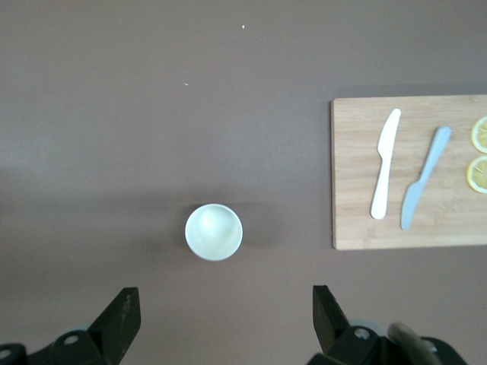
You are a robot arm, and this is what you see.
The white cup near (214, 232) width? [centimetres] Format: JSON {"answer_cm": 7.8}
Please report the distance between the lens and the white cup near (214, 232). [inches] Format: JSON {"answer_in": 17.2}
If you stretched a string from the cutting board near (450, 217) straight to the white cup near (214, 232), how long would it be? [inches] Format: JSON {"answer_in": 14.8}
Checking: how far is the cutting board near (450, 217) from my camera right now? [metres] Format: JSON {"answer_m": 0.467}
